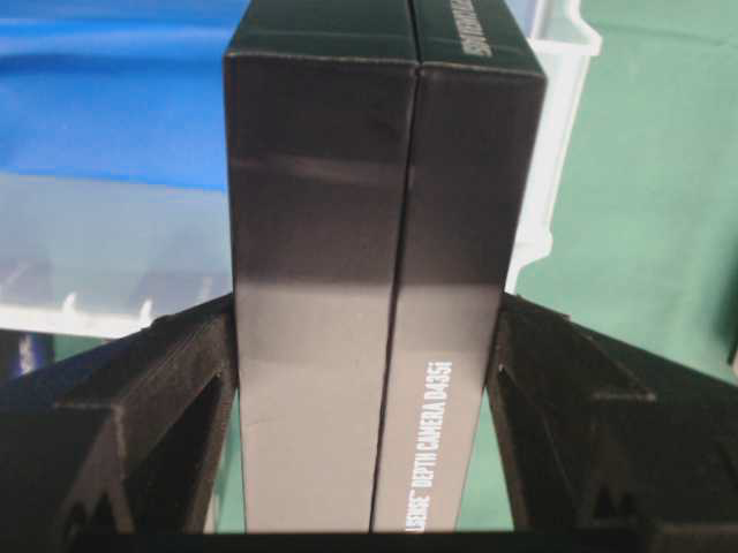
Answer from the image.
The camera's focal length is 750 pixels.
Nearer to camera: the surface at x=590, y=316, or the box seen at x=381, y=288? Reply in plain English.
=> Should be the box seen at x=381, y=288.
What's the distance to the surface at x=678, y=438 from the camera position? Reply in plain English.
=> It's roughly 3 inches from the lens.
How far is the box seen at x=381, y=288 to the surface at x=270, y=456? Reply in plain English.
=> Close to 2 inches.
Work out how far the surface at x=270, y=456 is from the camera's viewpoint. Reply in plain English.
=> Around 6 inches.
